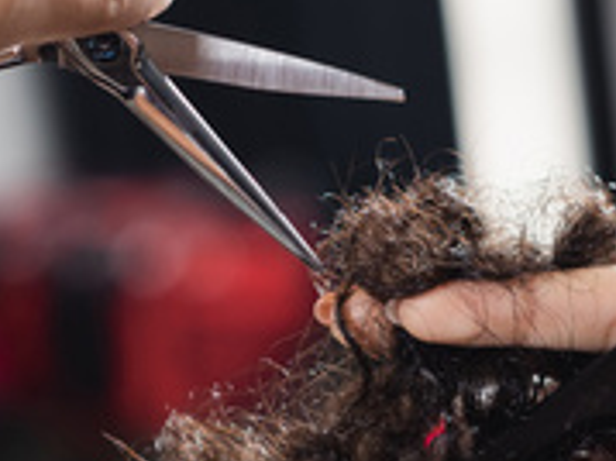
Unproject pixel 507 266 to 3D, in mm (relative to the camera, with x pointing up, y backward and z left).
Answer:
(-13, -605, -71)

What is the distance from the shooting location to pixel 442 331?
23.5 inches

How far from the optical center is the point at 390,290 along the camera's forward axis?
0.61 m

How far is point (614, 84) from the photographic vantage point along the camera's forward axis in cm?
252

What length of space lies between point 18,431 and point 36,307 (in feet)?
0.67

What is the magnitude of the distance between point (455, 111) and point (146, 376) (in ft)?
1.99

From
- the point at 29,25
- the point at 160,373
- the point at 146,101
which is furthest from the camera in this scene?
the point at 160,373

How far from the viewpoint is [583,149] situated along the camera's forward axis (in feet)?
8.34

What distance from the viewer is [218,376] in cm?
246

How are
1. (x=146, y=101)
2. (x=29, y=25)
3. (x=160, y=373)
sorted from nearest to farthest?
1. (x=29, y=25)
2. (x=146, y=101)
3. (x=160, y=373)

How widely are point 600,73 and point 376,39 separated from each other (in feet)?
1.10

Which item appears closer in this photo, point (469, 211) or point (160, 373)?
point (469, 211)

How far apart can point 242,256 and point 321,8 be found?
377mm

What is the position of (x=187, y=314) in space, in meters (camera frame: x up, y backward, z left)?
(-0.12, -2.45, 0.18)

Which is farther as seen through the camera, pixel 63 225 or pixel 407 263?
pixel 63 225

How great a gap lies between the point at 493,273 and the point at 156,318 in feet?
6.25

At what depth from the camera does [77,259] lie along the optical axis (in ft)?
8.52

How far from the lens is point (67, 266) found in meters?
2.61

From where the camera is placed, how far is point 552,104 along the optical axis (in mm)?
2539

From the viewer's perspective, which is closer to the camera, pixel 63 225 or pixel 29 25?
pixel 29 25

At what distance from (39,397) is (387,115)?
2.30 feet

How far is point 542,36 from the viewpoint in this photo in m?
2.50

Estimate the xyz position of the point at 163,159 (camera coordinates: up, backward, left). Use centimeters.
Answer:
(12, -285, 24)
